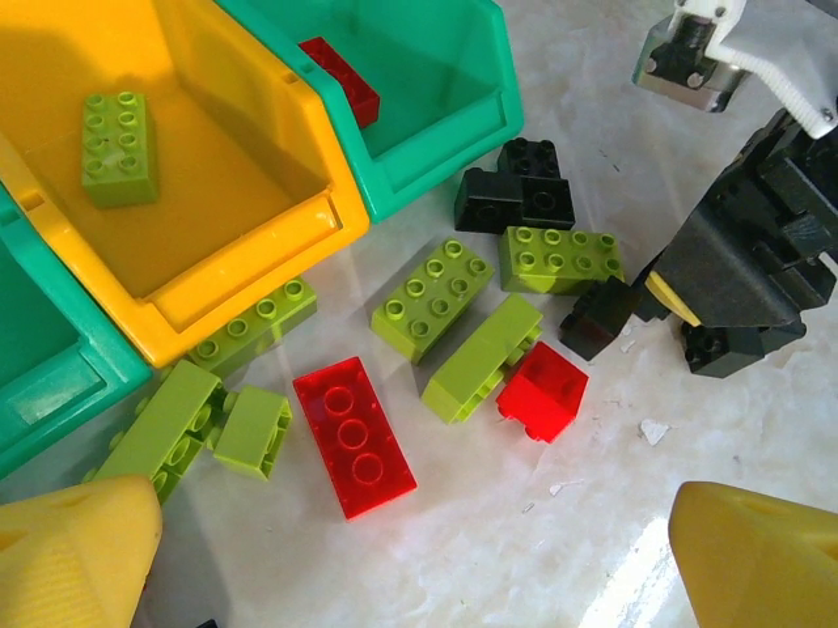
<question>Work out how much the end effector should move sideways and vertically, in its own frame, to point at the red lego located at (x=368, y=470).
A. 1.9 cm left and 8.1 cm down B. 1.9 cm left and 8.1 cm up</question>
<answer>A</answer>
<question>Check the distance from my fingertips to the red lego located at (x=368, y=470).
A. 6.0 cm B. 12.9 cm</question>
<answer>B</answer>
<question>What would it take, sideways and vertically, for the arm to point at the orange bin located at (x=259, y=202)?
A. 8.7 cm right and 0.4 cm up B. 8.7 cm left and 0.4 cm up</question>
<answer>B</answer>
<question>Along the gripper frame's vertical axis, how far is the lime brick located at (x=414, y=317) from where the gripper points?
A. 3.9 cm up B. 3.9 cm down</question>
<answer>B</answer>
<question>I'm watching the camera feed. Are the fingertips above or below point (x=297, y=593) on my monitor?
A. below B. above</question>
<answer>B</answer>
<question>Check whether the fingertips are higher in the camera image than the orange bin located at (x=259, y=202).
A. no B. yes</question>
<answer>A</answer>
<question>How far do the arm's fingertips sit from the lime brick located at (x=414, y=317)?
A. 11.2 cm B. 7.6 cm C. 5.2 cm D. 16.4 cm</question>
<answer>D</answer>
